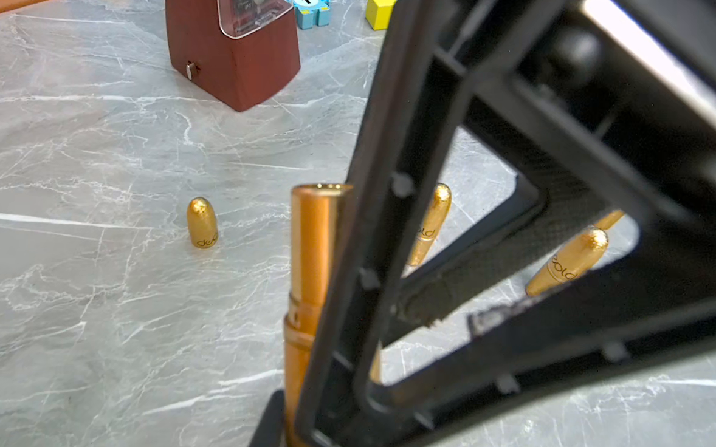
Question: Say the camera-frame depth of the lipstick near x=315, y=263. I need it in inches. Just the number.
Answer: 3.0

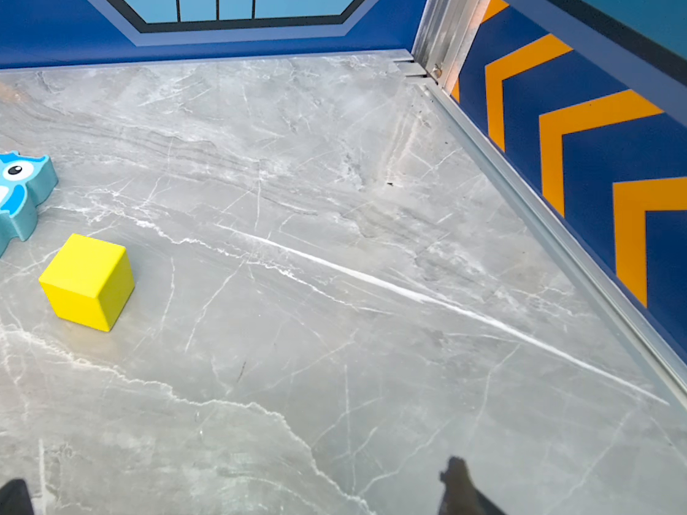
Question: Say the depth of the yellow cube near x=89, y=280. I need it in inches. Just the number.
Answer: 6.4

